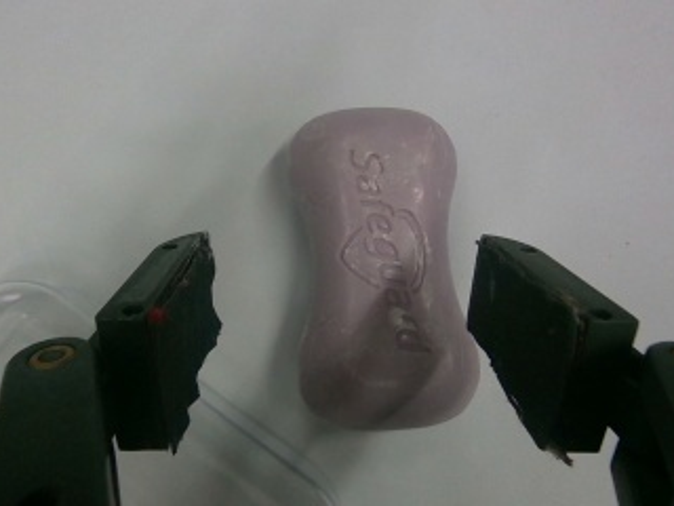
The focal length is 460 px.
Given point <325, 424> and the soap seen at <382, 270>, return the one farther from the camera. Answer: Point <325, 424>, I'd say.
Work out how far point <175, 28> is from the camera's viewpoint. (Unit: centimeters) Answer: I'd say 16.5 cm.
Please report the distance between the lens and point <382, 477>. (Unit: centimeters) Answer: 14.4 cm from the camera.
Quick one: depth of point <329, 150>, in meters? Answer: Point <329, 150> sits about 0.133 m away.
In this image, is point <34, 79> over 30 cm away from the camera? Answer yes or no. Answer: No
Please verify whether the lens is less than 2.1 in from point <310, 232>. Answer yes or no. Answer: No
